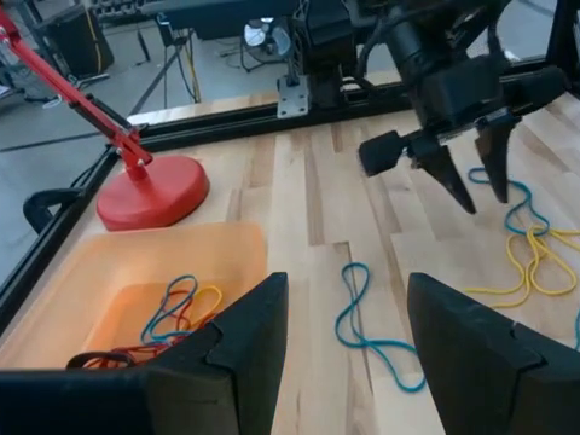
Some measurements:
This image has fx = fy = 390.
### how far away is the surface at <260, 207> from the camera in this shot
Approx. 48.8cm

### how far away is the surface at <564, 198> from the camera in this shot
Approx. 39.4cm

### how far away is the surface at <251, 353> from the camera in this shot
Approx. 6.6cm

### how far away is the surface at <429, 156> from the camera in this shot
Approx. 34.4cm

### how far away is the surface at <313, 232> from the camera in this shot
Approx. 43.3cm

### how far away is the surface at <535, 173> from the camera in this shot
Approx. 43.5cm

